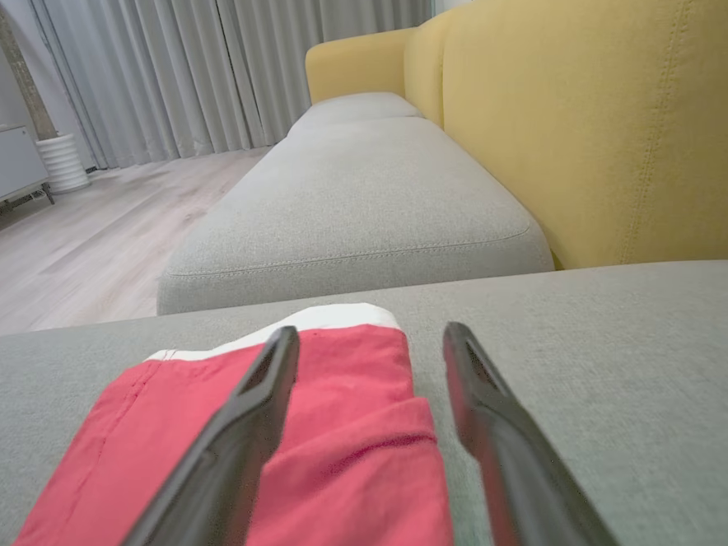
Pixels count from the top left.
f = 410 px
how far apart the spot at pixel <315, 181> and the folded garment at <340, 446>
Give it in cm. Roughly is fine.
62 centimetres.
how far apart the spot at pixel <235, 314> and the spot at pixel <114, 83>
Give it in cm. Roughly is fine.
372 centimetres.
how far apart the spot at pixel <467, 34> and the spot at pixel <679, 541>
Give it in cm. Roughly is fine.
117 centimetres.
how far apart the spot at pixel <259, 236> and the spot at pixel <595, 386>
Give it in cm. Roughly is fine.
46 centimetres.
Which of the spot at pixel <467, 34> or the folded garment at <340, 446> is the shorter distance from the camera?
The folded garment at <340, 446>.
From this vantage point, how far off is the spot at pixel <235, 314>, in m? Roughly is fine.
0.35 metres.
